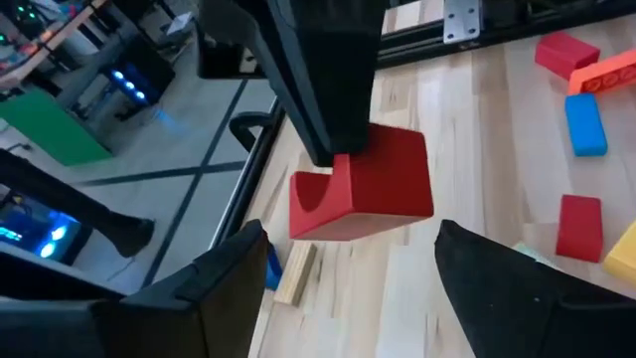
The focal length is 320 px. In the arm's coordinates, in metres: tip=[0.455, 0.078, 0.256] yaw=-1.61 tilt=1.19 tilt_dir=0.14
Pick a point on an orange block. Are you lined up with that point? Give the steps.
Orange block: pixel (608, 75)
Spot straight below the gripper: (350, 237)
Gap right in the image ≈ 0.240 m
Gap up in the image ≈ 0.254 m
Image right, in the arm's axes = (cos(yaw), sin(yaw)) = (cos(-1.61), sin(-1.61)) = (-0.039, -0.999)
Image up, in the arm's axes = (-sin(yaw), cos(yaw)) = (0.999, -0.039)
Move = gap right × image right + gap up × image up = 0.240 × (-0.039, -0.999) + 0.254 × (0.999, -0.039) = (0.244, -0.250) m
Target = tip + move = (0.455, 0.078) + (0.244, -0.250) = (0.699, -0.172) m
Distance to move = √(0.244² + (-0.250)²) = 0.349 m
Lined up (within 0.02 m)? 0.349 ≥ 0.02, so no
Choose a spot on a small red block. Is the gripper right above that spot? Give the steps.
Small red block: pixel (563, 55)
Spot straight below the gripper: (350, 237)
Gap right in the image ≈ 0.221 m
Gap up in the image ≈ 0.301 m
Image right, in the arm's axes = (cos(yaw), sin(yaw)) = (cos(-1.61), sin(-1.61)) = (-0.039, -0.999)
Image up, in the arm's axes = (-sin(yaw), cos(yaw)) = (0.999, -0.039)
Move = gap right × image right + gap up × image up = 0.221 × (-0.039, -0.999) + 0.301 × (0.999, -0.039) = (0.292, -0.233) m
Target = tip + move = (0.455, 0.078) + (0.292, -0.233) = (0.747, -0.155) m
Distance to move = √(0.292² + (-0.233)²) = 0.374 m
Lined up (within 0.02 m)? 0.374 ≥ 0.02, so no
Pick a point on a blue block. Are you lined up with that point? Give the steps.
Blue block: pixel (588, 139)
Spot straight below the gripper: (350, 237)
Gap right in the image ≈ 0.190 m
Gap up in the image ≈ 0.190 m
Image right, in the arm's axes = (cos(yaw), sin(yaw)) = (cos(-1.61), sin(-1.61)) = (-0.039, -0.999)
Image up, in the arm's axes = (-sin(yaw), cos(yaw)) = (0.999, -0.039)
Move = gap right × image right + gap up × image up = 0.190 × (-0.039, -0.999) + 0.190 × (0.999, -0.039) = (0.182, -0.197) m
Target = tip + move = (0.455, 0.078) + (0.182, -0.197) = (0.637, -0.119) m
Distance to move = √(0.182² + (-0.197)²) = 0.268 m
Lined up (within 0.02 m)? 0.268 ≥ 0.02, so no
